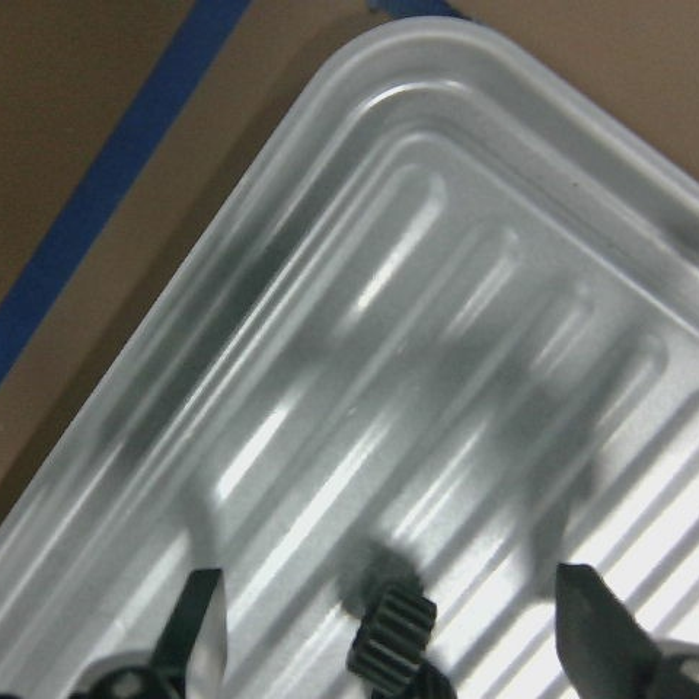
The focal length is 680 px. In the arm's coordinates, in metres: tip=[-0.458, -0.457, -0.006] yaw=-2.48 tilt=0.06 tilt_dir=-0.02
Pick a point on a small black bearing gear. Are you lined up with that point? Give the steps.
Small black bearing gear: at (393, 641)
Where the gripper would land: (387, 593)
Error right in the picture ≈ 0.001 m
Error up in the picture ≈ -0.004 m
Picture right, in the arm's axes = (cos(yaw), sin(yaw)) = (cos(-2.48), sin(-2.48)) = (-0.789, -0.614)
Picture up, in the arm's axes = (-sin(yaw), cos(yaw)) = (0.614, -0.789)
Move = error right × picture right + error up × picture up = 0.001 × (-0.789, -0.614) + (-0.004) × (0.614, -0.789) = (-0.003, 0.003) m
New position = tip + move = (-0.458, -0.457) + (-0.003, 0.003) = (-0.461, -0.454) m
Distance to move = √((-0.003)² + 0.003²) = 0.004 m
Lined up (within 0.02 m)? 0.004 < 0.02, so yes
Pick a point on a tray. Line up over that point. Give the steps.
Tray: at (305, 217)
Where the gripper would land: (387, 593)
Error right in the picture ≈ -0.017 m
Error up in the picture ≈ 0.088 m
Picture right, in the arm's axes = (cos(yaw), sin(yaw)) = (cos(-2.48), sin(-2.48)) = (-0.789, -0.614)
Picture up, in the arm's axes = (-sin(yaw), cos(yaw)) = (0.614, -0.789)
Move = error right × picture right + error up × picture up = -0.017 × (-0.789, -0.614) + 0.088 × (0.614, -0.789) = (0.067, -0.059) m
New position = tip + move = (-0.458, -0.457) + (0.067, -0.059) = (-0.391, -0.516) m
Distance to move = √(0.067² + (-0.059)²) = 0.089 m
Lined up before moving (within 0.02 m)? 0.089 ≥ 0.02, so no
